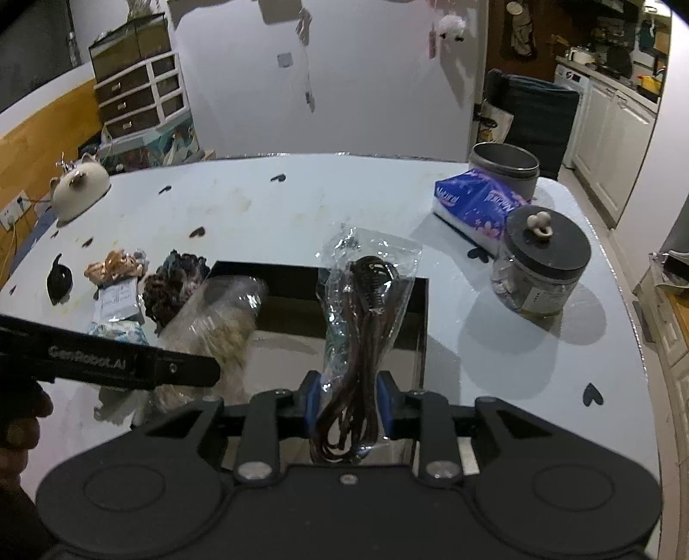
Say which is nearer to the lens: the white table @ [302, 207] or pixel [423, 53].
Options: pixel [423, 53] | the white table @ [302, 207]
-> the white table @ [302, 207]
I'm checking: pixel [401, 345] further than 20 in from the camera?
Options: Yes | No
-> No
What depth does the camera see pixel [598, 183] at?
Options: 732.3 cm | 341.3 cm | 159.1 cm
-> 159.1 cm
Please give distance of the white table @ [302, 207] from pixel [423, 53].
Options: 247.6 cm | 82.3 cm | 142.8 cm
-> 82.3 cm
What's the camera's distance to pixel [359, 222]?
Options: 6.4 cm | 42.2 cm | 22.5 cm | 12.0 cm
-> 42.2 cm
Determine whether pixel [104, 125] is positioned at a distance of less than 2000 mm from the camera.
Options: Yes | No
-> Yes
